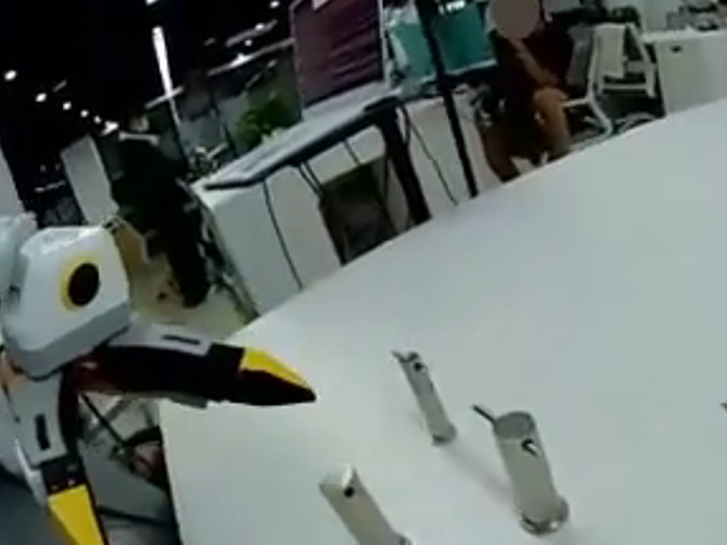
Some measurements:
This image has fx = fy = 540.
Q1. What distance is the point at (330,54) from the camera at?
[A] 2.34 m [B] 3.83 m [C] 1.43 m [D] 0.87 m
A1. D

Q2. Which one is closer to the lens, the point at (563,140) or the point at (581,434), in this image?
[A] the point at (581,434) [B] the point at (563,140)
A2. A

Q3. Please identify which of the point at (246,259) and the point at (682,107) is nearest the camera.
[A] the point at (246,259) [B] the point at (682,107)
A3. A

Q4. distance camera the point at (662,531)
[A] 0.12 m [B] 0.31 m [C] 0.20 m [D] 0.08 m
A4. C

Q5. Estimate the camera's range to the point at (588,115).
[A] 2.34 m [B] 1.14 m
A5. A

